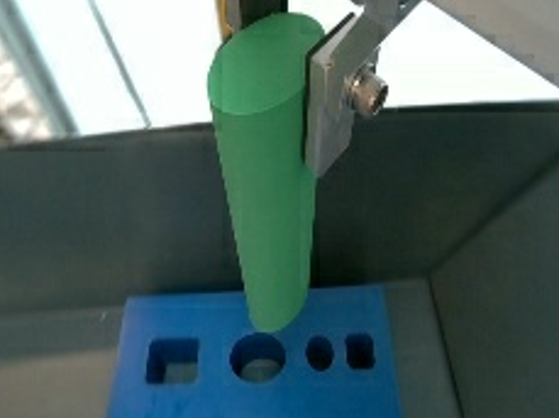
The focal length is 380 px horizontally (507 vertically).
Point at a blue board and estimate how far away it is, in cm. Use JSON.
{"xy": [181, 407], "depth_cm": 29.8}
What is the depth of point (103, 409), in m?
0.347
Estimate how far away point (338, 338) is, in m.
0.318
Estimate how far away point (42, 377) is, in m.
0.363
